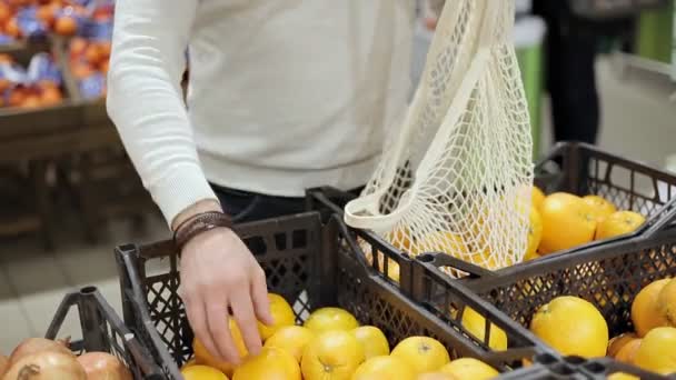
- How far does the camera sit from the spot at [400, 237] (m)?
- roughly 1.76 m
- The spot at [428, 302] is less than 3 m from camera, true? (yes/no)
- yes
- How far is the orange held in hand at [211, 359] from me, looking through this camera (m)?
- roughly 1.59 m
